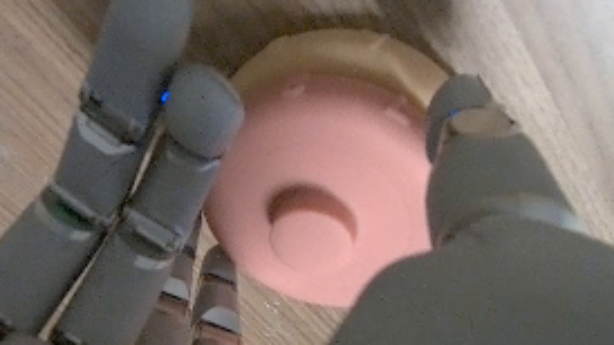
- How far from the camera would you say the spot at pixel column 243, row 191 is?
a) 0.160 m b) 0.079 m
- a
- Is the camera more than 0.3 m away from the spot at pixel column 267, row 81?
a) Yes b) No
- b
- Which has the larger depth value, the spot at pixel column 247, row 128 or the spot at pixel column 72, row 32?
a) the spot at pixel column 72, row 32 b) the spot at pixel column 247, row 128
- a
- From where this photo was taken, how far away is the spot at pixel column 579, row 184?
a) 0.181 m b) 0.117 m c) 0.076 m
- a
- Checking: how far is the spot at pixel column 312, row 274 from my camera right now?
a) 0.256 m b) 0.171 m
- b
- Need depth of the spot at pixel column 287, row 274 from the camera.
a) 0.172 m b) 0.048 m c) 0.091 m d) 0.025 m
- a
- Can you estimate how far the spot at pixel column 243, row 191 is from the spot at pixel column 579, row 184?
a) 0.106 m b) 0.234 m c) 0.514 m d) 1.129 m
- a
